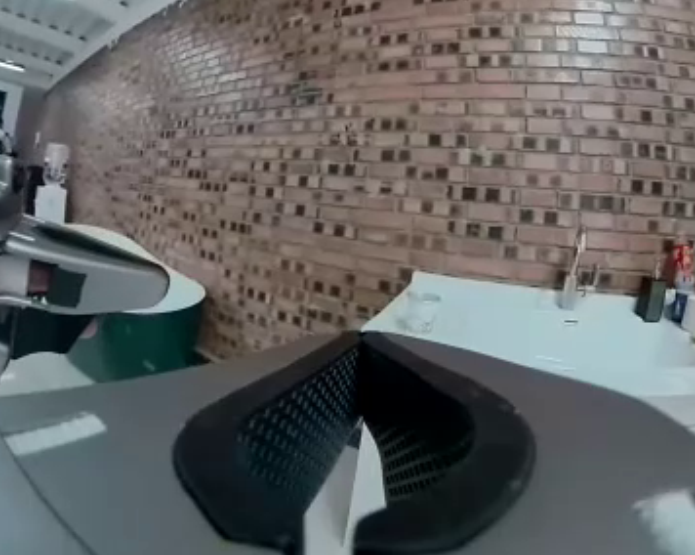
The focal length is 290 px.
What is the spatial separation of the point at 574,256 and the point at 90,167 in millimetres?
3675

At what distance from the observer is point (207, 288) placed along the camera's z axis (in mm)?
1558

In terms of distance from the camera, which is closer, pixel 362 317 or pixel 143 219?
pixel 362 317

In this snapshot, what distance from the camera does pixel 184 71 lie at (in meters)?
1.458

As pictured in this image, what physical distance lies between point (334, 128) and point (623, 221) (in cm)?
110.4

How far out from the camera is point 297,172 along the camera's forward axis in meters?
1.187

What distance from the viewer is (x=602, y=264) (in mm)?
771

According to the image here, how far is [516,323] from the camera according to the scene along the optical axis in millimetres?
769

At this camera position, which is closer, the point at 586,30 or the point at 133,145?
the point at 586,30

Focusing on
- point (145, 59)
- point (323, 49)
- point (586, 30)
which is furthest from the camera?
point (145, 59)

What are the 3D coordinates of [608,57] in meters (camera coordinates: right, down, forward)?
(0.889, -0.665, 0.586)

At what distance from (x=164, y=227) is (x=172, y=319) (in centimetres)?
73.5

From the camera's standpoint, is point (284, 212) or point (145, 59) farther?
point (145, 59)

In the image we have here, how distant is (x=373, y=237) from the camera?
1090mm

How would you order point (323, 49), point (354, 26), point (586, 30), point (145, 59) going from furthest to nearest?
point (145, 59)
point (323, 49)
point (354, 26)
point (586, 30)

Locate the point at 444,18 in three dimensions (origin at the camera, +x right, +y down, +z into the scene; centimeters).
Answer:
(37.0, -94.8, 78.6)

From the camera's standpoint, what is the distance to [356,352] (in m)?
0.109

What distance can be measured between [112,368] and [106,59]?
122.68 inches

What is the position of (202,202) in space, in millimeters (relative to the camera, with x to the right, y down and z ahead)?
(-801, -377, 1488)

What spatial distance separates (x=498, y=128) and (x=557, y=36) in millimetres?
417

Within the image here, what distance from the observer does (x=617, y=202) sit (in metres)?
0.706

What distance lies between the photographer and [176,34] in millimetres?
1474

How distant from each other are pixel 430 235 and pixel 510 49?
2.396 ft
